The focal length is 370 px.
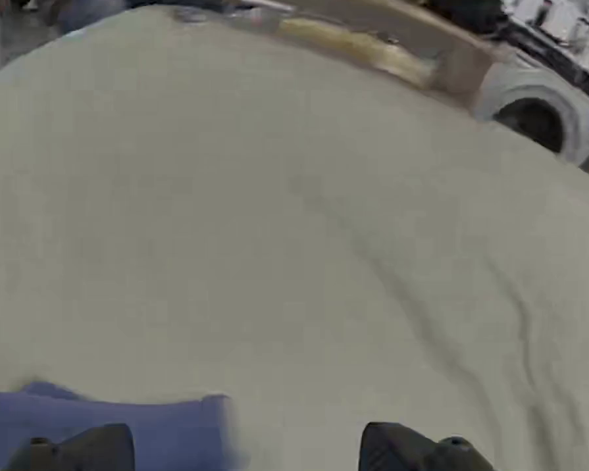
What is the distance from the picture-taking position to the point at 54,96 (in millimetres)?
419

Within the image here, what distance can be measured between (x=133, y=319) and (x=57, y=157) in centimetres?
21.7

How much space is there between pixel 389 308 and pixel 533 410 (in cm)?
18.6

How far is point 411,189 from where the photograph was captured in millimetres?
488

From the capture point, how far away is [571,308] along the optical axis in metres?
0.426

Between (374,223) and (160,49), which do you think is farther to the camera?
(160,49)

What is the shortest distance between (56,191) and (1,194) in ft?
0.190

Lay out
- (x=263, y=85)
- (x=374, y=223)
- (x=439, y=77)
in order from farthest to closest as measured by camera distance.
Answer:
(x=439, y=77), (x=263, y=85), (x=374, y=223)

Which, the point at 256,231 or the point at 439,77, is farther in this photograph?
the point at 439,77

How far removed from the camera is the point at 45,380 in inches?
7.71

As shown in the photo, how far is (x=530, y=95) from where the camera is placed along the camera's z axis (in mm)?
1152

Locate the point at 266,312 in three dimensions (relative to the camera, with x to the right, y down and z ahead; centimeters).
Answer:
(-2.1, 6.0, 28.9)

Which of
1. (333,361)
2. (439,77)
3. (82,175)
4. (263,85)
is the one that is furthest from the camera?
(439,77)

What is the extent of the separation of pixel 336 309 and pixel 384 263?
0.277ft

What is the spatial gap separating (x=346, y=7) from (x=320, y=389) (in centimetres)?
105.3

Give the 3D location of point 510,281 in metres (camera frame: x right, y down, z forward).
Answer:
(0.268, 0.052, 0.418)

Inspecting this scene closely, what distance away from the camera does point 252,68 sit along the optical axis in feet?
2.094

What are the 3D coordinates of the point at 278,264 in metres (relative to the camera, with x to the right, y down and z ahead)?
(-0.014, 0.025, 0.326)

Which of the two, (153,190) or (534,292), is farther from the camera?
(534,292)

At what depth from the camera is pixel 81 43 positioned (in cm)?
56.9

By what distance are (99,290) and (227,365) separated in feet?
0.371

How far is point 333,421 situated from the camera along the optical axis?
0.794ft

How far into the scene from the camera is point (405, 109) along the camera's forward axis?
0.728 m
